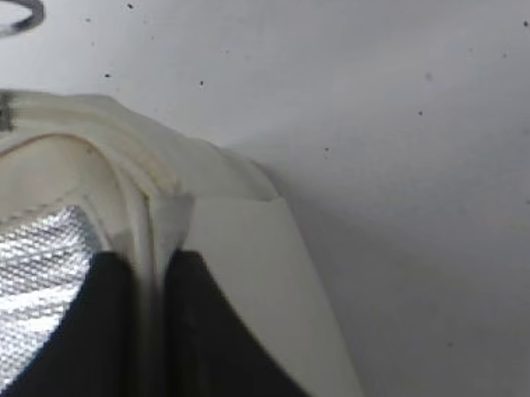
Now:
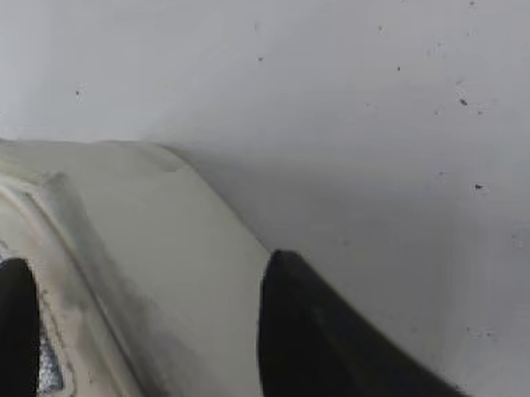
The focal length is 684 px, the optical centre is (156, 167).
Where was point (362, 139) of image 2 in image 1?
[513, 242]
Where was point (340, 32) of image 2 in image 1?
[529, 117]
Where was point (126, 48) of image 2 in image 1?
[275, 53]
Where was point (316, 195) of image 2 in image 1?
[436, 284]
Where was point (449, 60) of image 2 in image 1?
out of view
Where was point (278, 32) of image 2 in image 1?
[456, 93]
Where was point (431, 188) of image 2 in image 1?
out of view
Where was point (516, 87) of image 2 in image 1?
out of view
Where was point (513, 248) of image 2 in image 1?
out of view
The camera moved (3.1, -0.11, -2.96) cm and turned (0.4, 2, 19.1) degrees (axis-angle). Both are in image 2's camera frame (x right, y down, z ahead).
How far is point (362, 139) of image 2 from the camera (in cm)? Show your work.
In image 1: (513, 242)
Lens distortion: small
Corrected for the turn = (513, 242) rotated by (-0.4, -2, -19.1) degrees = (489, 130)
Parallax in x = 489 − 362 = 127 px
Pixels from centre = 489 − 156 = 333 px
Depth = (focal length × move right − pixels from centre × move ahead) ÷ parallax = (684 × 3.1 − 333 × (-2.96)) ÷ 127 = (2120.4 − (-985.68)) ÷ 127 = 3106.08 ÷ 127 = 24.5 cm
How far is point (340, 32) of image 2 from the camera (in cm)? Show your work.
In image 1: (529, 117)
Lens distortion: small
Corrected for the turn = (529, 117) rotated by (-0.4, -2, -19.1) degrees = (463, 9)
Parallax in x = 463 − 340 = 123 px
Pixels from centre = 463 − 156 = 307 px
Depth = (focal length × move right − pixels from centre × move ahead) ÷ parallax = (684 × 3.1 − 307 × (-2.96)) ÷ 123 = (2120.4 − (-908.72)) ÷ 123 = 3029.12 ÷ 123 = 24.6 cm
